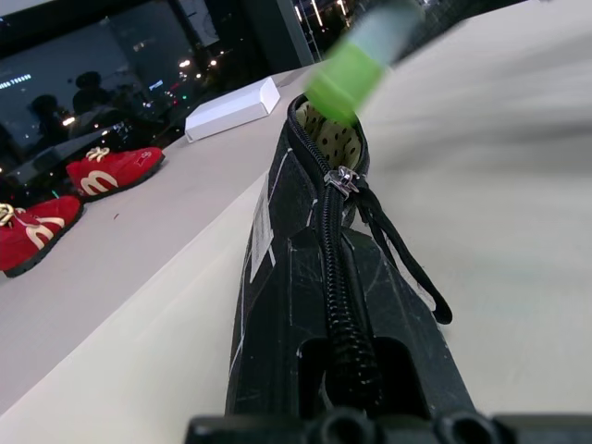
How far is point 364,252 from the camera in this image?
7.5 centimetres

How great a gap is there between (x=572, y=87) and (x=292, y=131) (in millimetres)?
279

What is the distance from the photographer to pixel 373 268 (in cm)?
7.2

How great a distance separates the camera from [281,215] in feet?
0.428

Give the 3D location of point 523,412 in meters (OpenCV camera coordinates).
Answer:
(0.082, 0.069, 0.129)

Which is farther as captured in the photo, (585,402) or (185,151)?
(185,151)

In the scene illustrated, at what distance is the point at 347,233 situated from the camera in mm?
82

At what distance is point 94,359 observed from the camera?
0.836 ft

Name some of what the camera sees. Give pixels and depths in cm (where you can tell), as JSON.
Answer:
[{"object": "pouch", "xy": [314, 304], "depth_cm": 6.6}, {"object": "green cap", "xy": [344, 83]}]

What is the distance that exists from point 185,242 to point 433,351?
0.316 metres

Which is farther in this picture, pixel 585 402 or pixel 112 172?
pixel 112 172

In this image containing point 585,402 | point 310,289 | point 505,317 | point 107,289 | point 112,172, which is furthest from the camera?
point 112,172

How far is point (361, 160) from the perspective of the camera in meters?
0.139

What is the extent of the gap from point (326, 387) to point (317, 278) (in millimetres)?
19

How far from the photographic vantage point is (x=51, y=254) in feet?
1.632

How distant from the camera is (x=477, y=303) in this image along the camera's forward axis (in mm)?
168

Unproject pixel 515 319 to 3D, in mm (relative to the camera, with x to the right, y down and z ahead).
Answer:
(96, 43, 156)

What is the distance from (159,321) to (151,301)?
3.2cm
